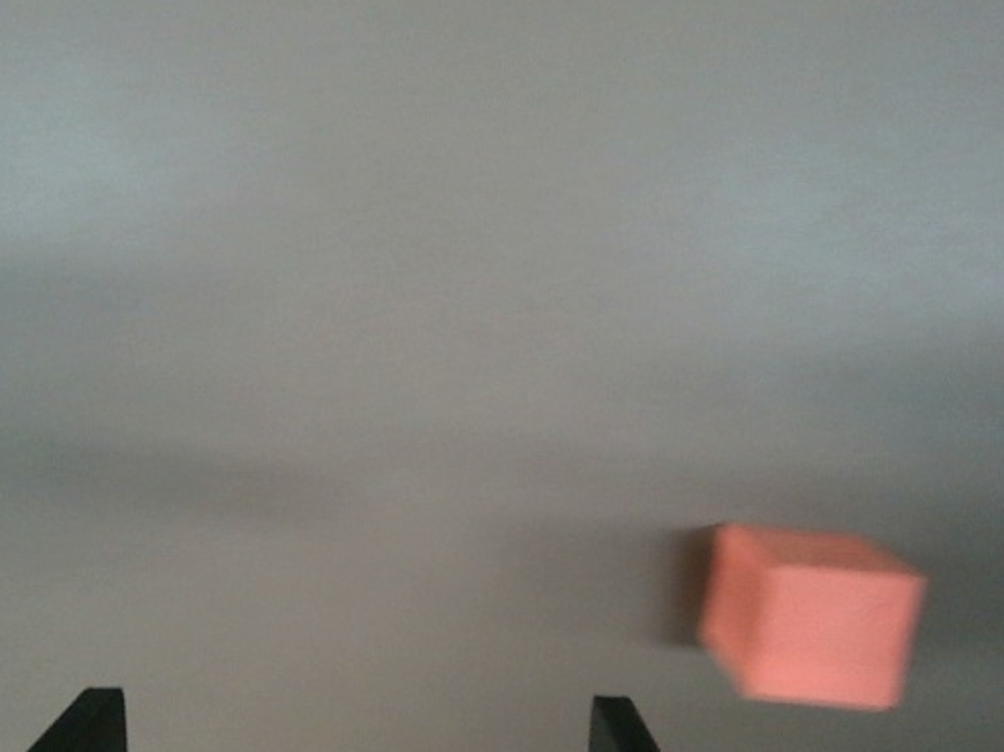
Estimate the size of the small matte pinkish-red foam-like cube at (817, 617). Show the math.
Real size ≈ 8.6 cm
Endpoints: (706, 606), (912, 628)
Apparent size = √((912 − 706)² + (628 − 606)²) = 207 px
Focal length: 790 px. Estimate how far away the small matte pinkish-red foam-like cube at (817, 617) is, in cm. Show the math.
Distance = focal length × real size / apparent size = 790 × 8.6 / 207 = 32.8 cm
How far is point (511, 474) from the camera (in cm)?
37.7
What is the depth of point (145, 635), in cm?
40.7
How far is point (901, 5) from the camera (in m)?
0.32
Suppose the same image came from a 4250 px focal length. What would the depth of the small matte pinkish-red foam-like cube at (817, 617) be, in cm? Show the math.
Distance = focal length × real size / apparent size = 4250 × 8.6 / 207 = 176.6 cm
